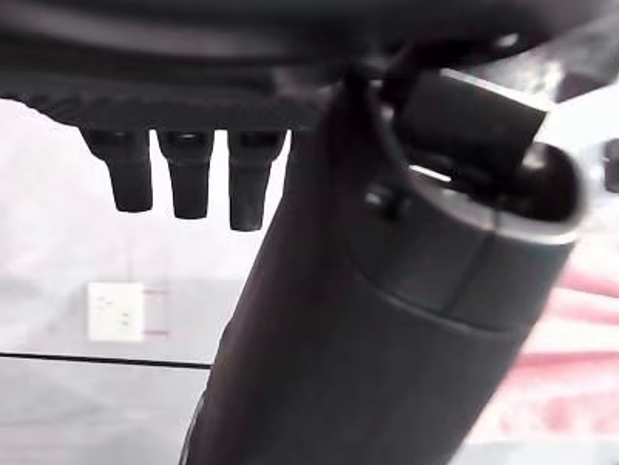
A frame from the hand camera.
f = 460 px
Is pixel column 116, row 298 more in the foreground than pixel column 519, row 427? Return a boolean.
False

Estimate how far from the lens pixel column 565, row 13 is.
About 5.4 cm.

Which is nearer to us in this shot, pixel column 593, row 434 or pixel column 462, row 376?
Pixel column 462, row 376.

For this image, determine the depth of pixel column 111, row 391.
About 68.0 cm.

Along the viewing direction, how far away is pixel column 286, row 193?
About 7.0 cm.

